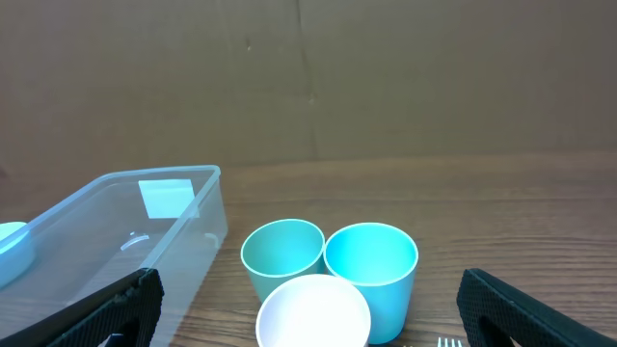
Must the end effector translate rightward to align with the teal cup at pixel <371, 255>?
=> Yes
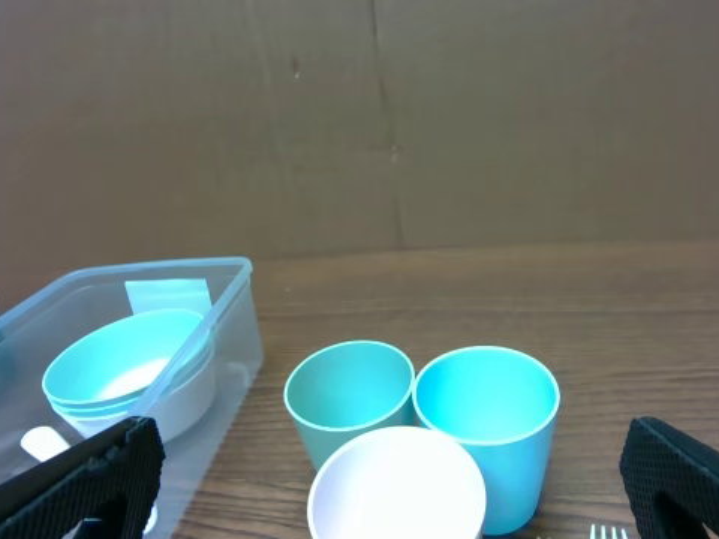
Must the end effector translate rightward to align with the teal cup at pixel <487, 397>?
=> Yes
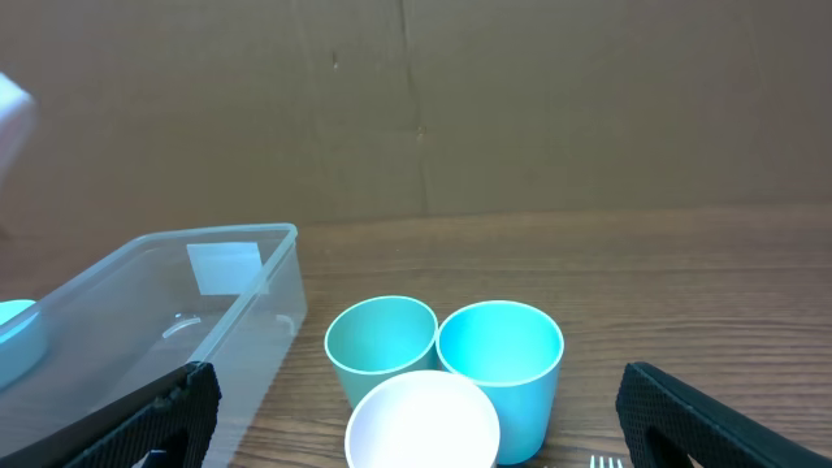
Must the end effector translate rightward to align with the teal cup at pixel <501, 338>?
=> Yes
